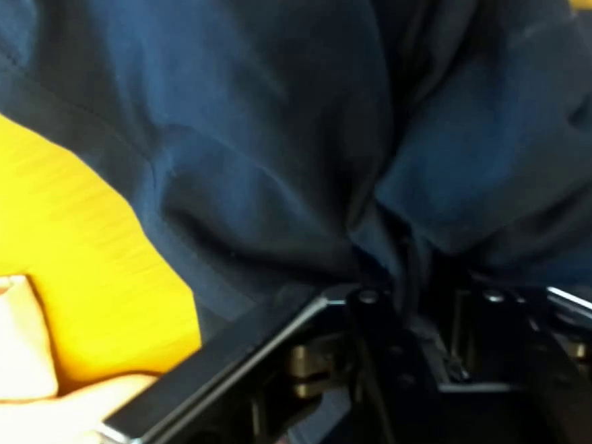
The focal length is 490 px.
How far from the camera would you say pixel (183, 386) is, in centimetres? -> Pixel (183, 386) sits about 9.4 cm away.
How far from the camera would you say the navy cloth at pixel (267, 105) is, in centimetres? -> The navy cloth at pixel (267, 105) sits about 13.4 cm away.
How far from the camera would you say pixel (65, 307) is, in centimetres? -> Pixel (65, 307) sits about 20.2 cm away.
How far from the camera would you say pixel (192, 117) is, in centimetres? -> Pixel (192, 117) sits about 14.3 cm away.
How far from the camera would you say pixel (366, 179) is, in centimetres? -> Pixel (366, 179) sits about 14.4 cm away.
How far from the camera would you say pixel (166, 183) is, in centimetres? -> Pixel (166, 183) sits about 15.5 cm away.
